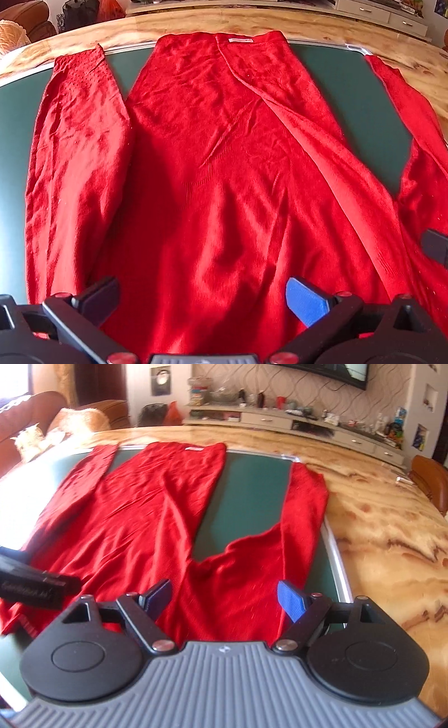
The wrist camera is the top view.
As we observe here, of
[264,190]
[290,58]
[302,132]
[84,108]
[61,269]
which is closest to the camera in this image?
[61,269]

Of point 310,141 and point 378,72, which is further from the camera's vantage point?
point 378,72

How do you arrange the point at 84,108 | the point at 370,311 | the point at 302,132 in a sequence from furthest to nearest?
the point at 84,108 → the point at 302,132 → the point at 370,311

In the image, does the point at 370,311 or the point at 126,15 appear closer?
the point at 370,311

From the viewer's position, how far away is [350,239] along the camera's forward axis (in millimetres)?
189

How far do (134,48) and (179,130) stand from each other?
0.253 m

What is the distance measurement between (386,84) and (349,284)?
338 millimetres

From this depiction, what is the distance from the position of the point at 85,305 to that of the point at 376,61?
0.529 m

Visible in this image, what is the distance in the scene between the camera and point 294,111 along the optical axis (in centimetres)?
27.8

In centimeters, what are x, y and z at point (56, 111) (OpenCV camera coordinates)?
(-20.5, -9.3, 29.1)

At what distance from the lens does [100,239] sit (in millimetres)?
169

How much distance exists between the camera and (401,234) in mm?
180

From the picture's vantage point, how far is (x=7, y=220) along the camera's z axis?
0.197m

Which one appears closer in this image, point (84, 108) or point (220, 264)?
point (220, 264)

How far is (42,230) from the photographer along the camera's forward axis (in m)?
0.190

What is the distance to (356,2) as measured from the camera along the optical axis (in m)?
1.545

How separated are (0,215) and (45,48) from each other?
0.547 m

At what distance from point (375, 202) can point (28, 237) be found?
28.5 cm

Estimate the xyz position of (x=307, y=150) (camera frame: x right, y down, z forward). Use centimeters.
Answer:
(7.5, -2.9, 24.0)

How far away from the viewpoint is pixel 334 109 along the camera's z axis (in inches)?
11.93

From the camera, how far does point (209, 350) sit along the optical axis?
13.7 centimetres

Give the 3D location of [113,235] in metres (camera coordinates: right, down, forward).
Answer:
(-0.079, 0.038, 0.185)

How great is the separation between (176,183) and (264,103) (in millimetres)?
142
